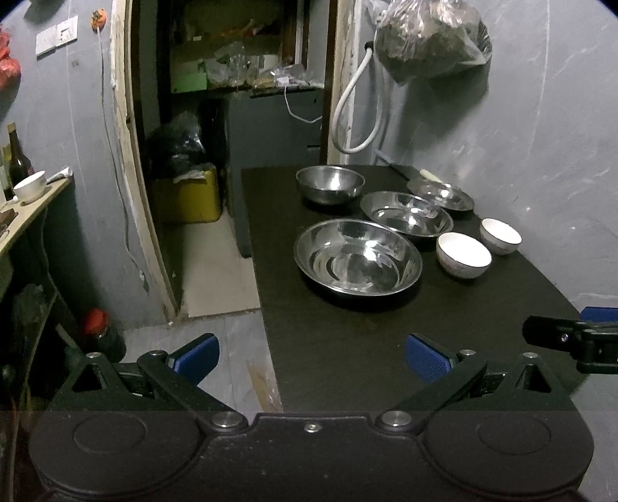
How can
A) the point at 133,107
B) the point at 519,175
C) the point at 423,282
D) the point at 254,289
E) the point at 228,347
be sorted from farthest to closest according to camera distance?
the point at 254,289 → the point at 228,347 → the point at 133,107 → the point at 519,175 → the point at 423,282

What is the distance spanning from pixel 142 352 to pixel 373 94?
1365 millimetres

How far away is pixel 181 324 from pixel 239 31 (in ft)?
6.325

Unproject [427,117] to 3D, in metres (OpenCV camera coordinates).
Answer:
(0.323, -0.410, 0.687)

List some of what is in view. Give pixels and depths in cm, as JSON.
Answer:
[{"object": "doorway", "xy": [231, 115], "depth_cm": 109.5}]

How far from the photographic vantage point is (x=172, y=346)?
3.595 ft

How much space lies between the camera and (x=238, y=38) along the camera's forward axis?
4.933 ft

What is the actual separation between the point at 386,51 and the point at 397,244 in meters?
0.483

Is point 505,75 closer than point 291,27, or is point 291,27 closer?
point 505,75

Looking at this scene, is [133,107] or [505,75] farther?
[133,107]

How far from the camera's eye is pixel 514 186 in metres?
0.485

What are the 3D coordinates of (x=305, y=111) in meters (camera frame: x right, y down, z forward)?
(-0.033, -0.704, 1.193)

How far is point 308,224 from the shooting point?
0.502 meters

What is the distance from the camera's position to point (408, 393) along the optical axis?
0.260 m

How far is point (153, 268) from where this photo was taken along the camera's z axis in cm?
100.4

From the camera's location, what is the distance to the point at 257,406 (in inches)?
36.39

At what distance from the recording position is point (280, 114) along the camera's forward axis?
116.7cm

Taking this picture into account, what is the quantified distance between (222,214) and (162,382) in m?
1.968
